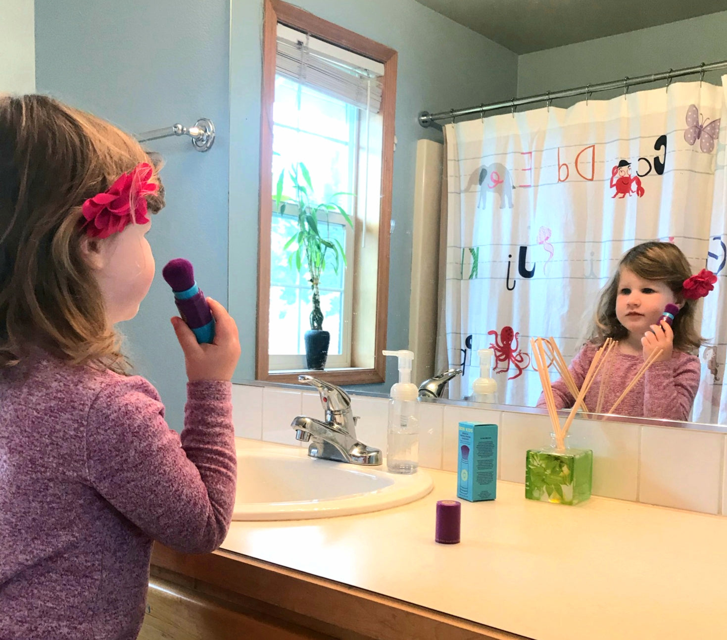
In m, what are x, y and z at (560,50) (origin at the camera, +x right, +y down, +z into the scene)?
(0.34, -0.47, 1.18)

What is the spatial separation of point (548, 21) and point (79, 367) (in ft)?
3.24

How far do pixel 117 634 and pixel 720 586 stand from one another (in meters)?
0.62

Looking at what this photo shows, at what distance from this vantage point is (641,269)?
1088 mm

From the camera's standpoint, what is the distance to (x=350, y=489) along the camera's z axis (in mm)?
1152

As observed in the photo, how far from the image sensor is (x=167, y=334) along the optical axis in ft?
5.23

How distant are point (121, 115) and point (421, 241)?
0.76 metres

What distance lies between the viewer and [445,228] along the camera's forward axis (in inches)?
51.3

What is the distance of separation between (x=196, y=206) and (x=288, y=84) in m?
0.36

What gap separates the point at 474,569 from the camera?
2.42 ft

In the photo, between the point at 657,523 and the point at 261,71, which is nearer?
the point at 657,523

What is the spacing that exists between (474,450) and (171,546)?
1.65 ft

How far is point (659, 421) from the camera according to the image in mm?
1039

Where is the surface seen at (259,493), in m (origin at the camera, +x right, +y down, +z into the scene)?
(-0.19, 0.32, 1.25)

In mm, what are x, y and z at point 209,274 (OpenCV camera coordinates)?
(-371, -110, 1628)

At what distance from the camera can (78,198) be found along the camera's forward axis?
0.66m

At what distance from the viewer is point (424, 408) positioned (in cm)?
127

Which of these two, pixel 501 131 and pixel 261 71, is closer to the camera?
pixel 501 131

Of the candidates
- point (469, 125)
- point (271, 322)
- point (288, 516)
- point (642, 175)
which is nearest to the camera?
point (288, 516)

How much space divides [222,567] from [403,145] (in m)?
0.91

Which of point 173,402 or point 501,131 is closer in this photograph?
point 501,131

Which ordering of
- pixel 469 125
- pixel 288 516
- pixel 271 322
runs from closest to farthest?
pixel 288 516 → pixel 469 125 → pixel 271 322

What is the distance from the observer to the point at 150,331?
1.57 meters
